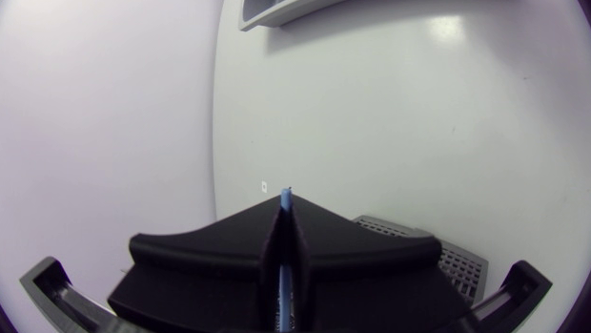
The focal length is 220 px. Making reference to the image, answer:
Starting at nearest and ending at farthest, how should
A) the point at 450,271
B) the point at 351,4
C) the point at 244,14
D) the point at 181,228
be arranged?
the point at 450,271 < the point at 351,4 < the point at 244,14 < the point at 181,228

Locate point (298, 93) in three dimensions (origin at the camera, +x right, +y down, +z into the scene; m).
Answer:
(0.005, -0.096, 0.272)

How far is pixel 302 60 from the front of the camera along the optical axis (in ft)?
0.85

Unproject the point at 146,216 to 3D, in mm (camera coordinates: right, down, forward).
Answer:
(-398, 142, 472)

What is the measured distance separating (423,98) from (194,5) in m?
0.62

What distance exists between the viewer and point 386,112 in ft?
0.60

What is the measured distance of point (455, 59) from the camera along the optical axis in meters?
0.12

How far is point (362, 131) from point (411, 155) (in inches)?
2.23

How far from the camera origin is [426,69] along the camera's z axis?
14.6cm

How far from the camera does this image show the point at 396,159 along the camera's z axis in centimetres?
18.3

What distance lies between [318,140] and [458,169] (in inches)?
6.29

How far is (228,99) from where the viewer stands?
0.45 m

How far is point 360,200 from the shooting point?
0.22 metres

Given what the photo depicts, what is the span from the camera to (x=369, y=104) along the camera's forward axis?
197mm

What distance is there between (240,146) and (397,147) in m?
0.31

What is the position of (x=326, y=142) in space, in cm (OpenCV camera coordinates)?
(3.6, -2.7, 24.7)

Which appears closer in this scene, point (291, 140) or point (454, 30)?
point (454, 30)

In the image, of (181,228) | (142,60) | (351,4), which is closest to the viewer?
(351,4)

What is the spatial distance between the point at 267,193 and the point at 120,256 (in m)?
0.49

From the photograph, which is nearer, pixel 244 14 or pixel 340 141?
pixel 340 141

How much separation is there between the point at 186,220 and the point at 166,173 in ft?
0.50

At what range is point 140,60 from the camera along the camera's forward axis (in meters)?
0.39

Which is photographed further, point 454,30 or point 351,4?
point 351,4
